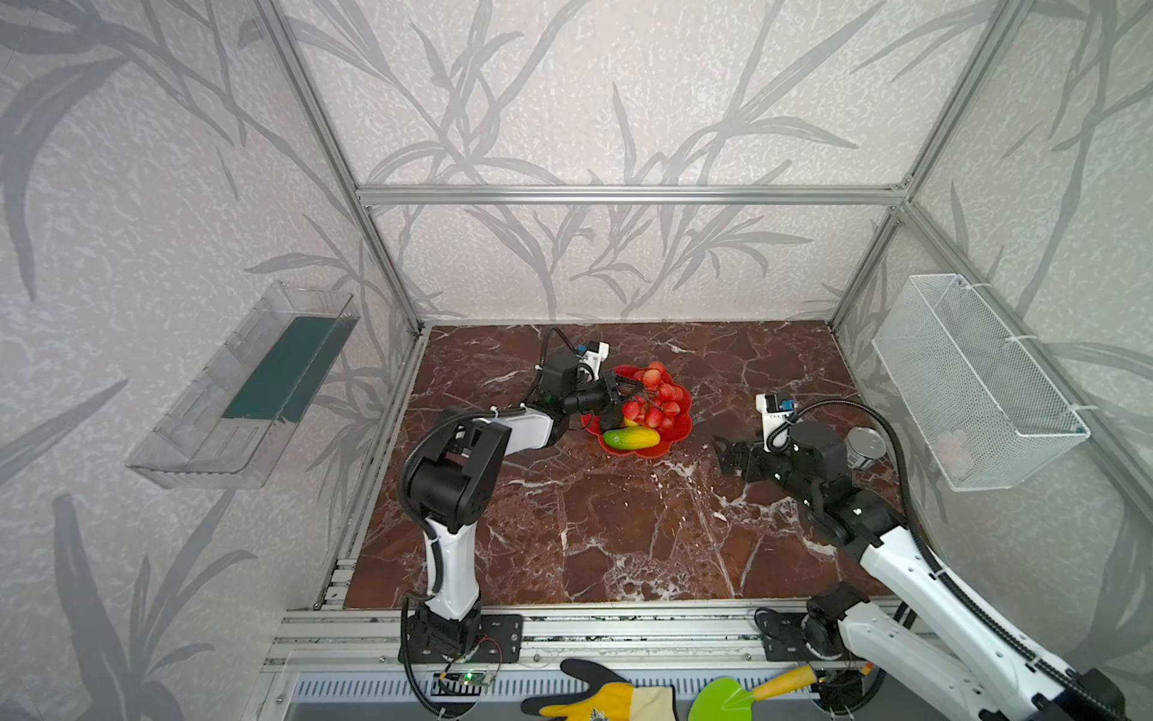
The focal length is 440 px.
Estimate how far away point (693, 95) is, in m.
0.838
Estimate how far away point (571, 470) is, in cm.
96.1
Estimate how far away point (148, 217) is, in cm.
54.8
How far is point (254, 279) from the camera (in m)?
0.719
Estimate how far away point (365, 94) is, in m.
0.822
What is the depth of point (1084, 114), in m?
0.634
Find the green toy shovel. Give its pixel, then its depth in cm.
(720, 699), 70.0 cm
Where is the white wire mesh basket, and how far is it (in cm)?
(982, 426), 77.7 cm
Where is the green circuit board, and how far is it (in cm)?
(469, 677), 71.7 cm
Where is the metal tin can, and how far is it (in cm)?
(863, 444), 94.0 cm
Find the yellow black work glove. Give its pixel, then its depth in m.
(607, 696), 0.683 m
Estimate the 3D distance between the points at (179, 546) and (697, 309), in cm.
113.3
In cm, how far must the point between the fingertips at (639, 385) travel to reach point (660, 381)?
4.3
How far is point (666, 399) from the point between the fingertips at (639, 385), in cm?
6.3
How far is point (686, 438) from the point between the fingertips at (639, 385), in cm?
16.1
